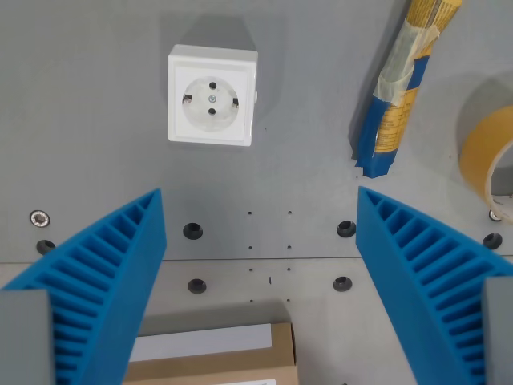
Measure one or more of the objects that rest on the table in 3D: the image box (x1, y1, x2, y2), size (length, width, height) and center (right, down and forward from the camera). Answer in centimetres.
- white power socket: [168, 45, 257, 146], [6.3, 6.1, 5.1], [-3.2, -7.5, 36.7] cm

